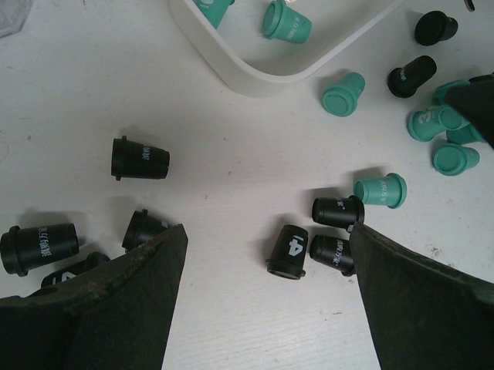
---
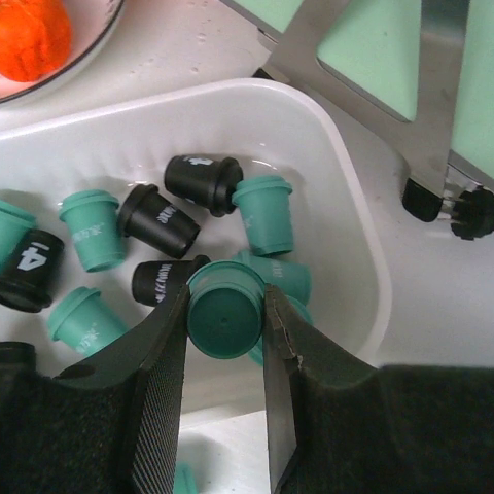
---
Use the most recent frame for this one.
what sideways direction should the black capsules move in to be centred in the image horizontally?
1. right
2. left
1
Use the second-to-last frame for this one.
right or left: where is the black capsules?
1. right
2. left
2
